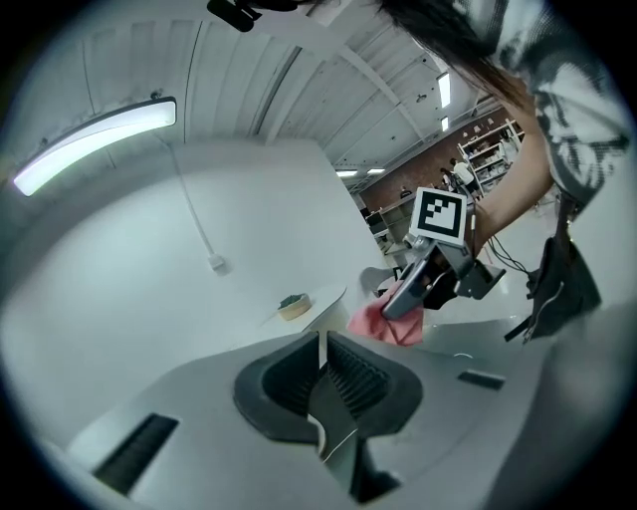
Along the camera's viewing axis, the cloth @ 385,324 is 0.201 m out.
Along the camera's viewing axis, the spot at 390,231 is 2.360 m out.
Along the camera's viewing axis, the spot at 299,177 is 1.680 m out.
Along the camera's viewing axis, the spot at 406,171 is 4.359 m out.
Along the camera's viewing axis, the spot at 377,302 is 0.213 m out.
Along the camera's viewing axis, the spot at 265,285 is 1.155 m out.
